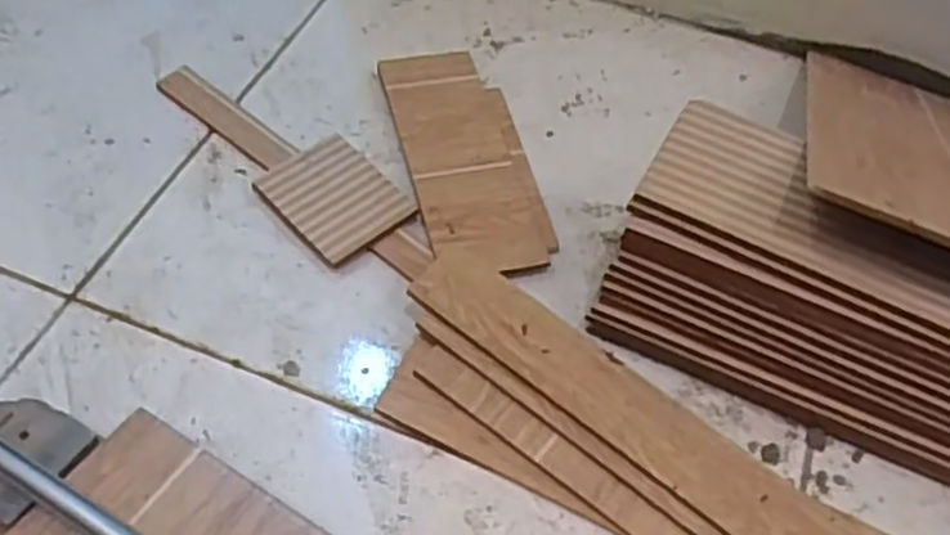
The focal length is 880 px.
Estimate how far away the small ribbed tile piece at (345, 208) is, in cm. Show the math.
Edges: (295, 155), (376, 238)
Real span ~ 8.6 cm
Apparent span = sqrt((376 - 295)**2 + (238 - 155)**2) = 116 px
Distance = focal length * real span / apparent span = 880 * 8.6 / 116 = 65.2 cm
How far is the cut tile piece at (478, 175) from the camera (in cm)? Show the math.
Edges: (431, 54), (504, 272)
Real span ~ 18.1 cm
Apparent span = sqrt((504 - 431)**2 + (272 - 54)**2) = 230 px
Distance = focal length * real span / apparent span = 880 * 18.1 / 230 = 69.3 cm
